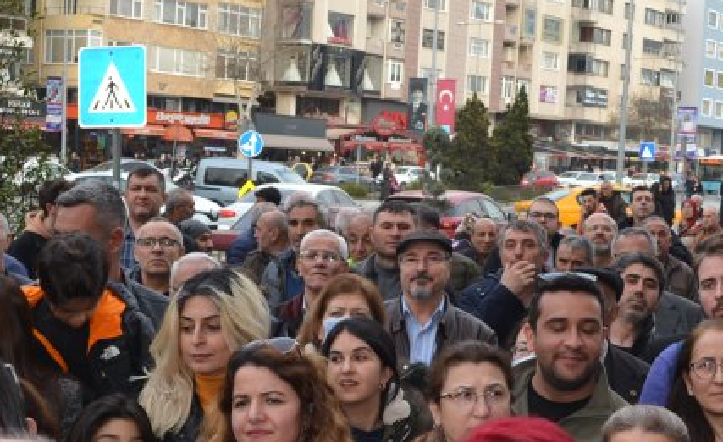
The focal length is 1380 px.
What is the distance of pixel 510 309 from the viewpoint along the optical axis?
346 inches

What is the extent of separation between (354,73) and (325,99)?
2.15 metres

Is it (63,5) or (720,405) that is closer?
(720,405)

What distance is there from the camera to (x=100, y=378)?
21.1 ft

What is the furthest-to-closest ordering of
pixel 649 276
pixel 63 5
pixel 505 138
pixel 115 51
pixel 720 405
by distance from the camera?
pixel 63 5 > pixel 505 138 > pixel 115 51 > pixel 649 276 > pixel 720 405

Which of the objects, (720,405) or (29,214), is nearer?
(720,405)

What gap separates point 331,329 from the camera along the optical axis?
5.71 m

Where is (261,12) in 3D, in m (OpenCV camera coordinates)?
(-5.25, -10.94, 73.74)

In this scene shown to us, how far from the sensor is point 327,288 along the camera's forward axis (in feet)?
21.4

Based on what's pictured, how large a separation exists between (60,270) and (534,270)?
11.2ft

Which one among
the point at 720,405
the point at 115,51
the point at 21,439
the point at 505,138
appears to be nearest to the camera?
the point at 21,439

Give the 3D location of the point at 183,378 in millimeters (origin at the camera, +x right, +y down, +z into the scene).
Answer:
(-760, 674, 5903)

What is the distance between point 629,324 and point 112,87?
445 cm

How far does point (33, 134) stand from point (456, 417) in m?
7.83

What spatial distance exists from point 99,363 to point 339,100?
70.6 meters

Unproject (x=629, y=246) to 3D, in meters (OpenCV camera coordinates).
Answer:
(2.01, 0.19, 10.36)

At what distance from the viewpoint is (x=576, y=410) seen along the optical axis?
5.90 metres

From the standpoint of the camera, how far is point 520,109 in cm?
4945

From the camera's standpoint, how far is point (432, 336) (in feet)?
25.7

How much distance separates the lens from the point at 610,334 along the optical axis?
7.73 meters

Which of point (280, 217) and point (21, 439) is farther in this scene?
point (280, 217)

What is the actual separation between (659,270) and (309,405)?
4083 mm

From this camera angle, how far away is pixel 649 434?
4.40 metres
